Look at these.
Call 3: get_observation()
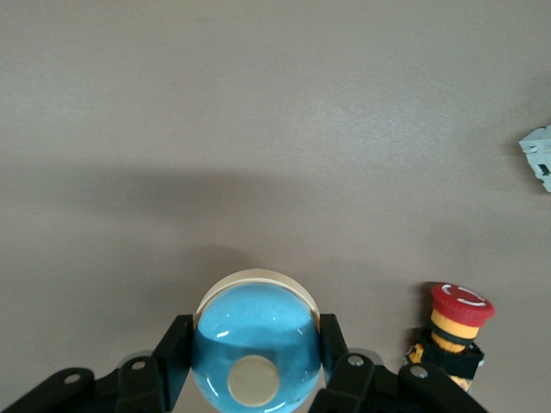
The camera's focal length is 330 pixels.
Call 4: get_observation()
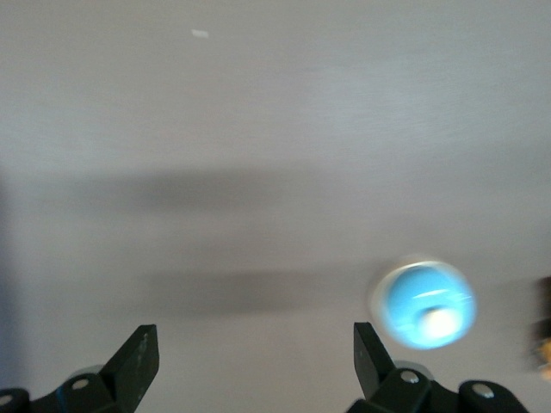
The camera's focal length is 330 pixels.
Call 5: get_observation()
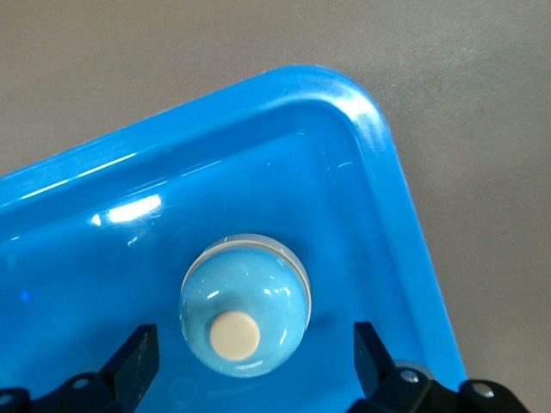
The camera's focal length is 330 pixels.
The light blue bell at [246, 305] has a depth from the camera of 0.13 m.
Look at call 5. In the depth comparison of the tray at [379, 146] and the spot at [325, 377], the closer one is the tray at [379, 146].
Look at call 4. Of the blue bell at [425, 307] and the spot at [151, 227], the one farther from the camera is the spot at [151, 227].
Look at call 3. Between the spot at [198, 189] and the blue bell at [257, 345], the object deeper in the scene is the spot at [198, 189].
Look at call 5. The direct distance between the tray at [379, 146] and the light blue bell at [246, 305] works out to 0.08 m.
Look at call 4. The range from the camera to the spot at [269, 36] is 0.23 m.
